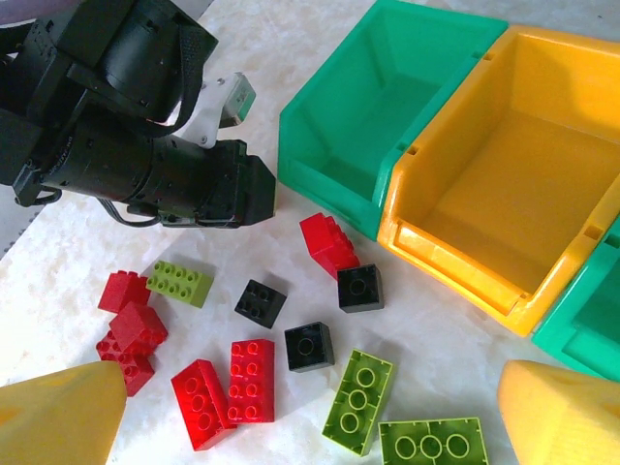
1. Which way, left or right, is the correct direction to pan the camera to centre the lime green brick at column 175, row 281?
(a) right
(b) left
b
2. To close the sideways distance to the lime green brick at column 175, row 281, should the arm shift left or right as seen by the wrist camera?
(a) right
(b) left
b
